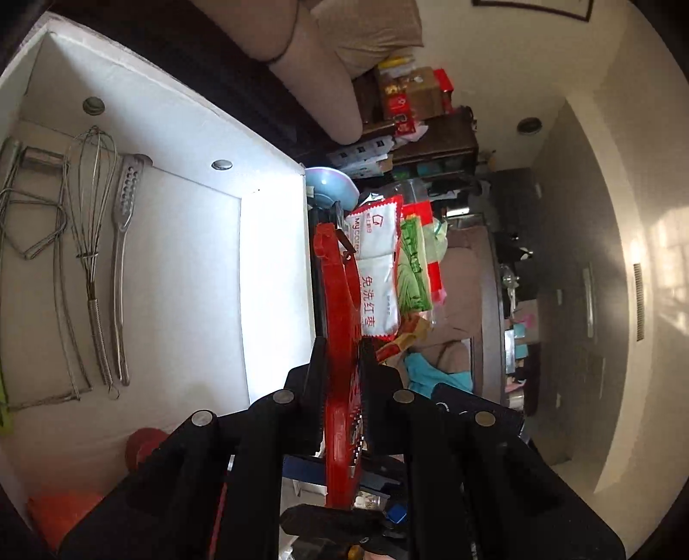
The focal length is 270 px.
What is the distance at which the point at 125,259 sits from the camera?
0.551 feet

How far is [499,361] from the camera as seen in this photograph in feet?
5.24

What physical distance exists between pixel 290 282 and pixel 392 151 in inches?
81.86

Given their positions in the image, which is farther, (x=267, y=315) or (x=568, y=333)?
(x=568, y=333)

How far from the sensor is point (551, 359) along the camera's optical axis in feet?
9.03

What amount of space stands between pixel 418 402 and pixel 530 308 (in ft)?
13.76

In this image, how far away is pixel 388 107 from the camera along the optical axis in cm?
111.0

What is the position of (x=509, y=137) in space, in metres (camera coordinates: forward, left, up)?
(2.164, -1.800, 1.518)

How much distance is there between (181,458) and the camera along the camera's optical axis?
5.0 cm

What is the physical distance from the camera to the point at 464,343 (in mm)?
1537

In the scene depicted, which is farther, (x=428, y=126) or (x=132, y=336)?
(x=428, y=126)

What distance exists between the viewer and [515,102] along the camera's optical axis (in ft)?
5.30

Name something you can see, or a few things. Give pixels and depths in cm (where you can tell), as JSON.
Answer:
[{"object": "open white box", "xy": [276, 259], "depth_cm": 28.2}, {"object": "wire whisk", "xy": [93, 224]}]

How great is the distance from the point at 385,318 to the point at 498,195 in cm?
363.9

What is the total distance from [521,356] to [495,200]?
240.8 centimetres

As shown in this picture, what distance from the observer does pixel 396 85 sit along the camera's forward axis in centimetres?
136.4

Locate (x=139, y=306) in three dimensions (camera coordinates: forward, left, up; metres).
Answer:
(0.178, 0.174, -0.025)

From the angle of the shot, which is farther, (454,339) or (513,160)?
(513,160)
